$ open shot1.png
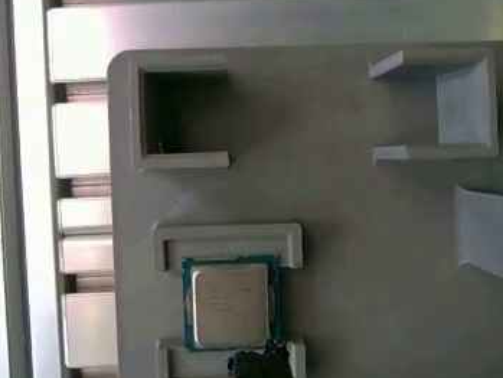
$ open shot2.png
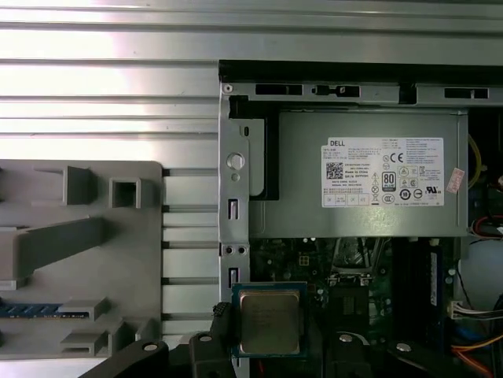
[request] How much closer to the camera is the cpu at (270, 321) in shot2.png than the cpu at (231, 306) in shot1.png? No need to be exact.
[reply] 0.07 m.
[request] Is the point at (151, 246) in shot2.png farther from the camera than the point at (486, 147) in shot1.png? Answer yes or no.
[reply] Yes.
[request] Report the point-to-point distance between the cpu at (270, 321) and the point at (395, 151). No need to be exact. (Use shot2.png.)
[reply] Approximately 0.13 m.
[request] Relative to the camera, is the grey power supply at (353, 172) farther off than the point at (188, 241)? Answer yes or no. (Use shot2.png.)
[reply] No.
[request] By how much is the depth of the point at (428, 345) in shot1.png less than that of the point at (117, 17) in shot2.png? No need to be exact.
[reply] 0.09 m.
